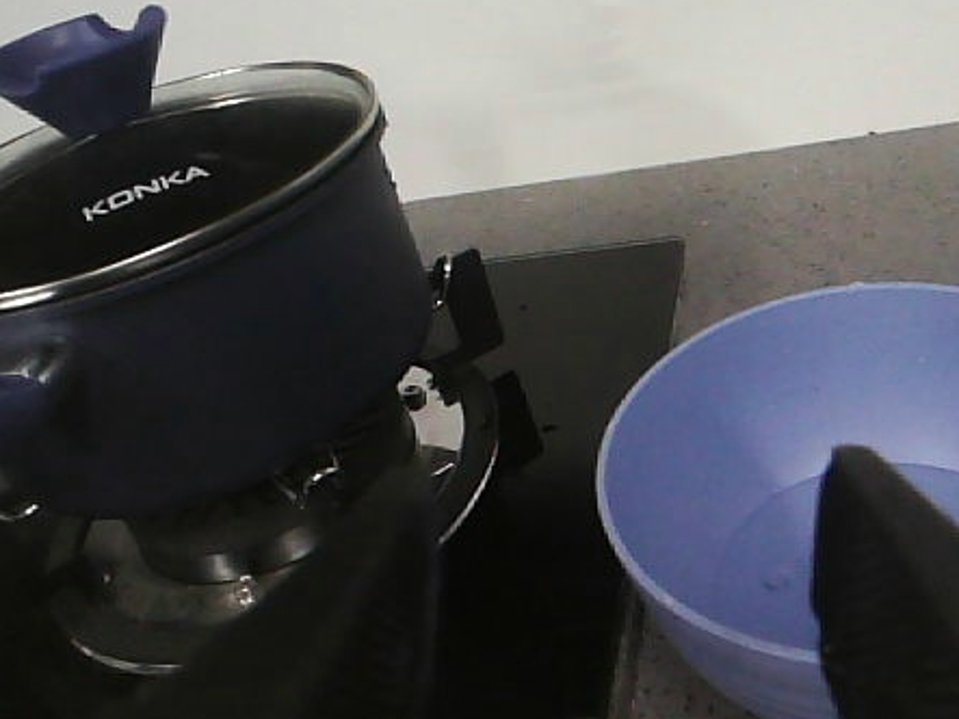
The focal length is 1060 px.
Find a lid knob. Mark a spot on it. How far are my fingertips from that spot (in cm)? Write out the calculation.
Where the fingertips would meet: pixel (636, 531), depth: about 11.7 cm
Lid knob: pixel (81, 72), depth: about 34.8 cm
Ahead = object depth - fingertip depth = 34.8 - 11.7 = 23.1 cm
Right of the fingertips: about -17.9 cm
Down from the fingertips: about -8.8 cm
Straight-line distance = sqrt(ahead^2 + right^2 + down^2) = sqrt(23.1^2 + (-17.9)^2 + (-8.8)^2) = 30.5 cm
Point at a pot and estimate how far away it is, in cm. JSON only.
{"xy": [180, 286], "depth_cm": 30.3}
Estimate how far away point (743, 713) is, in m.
0.305
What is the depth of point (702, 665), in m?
0.263
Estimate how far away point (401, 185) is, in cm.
66.5
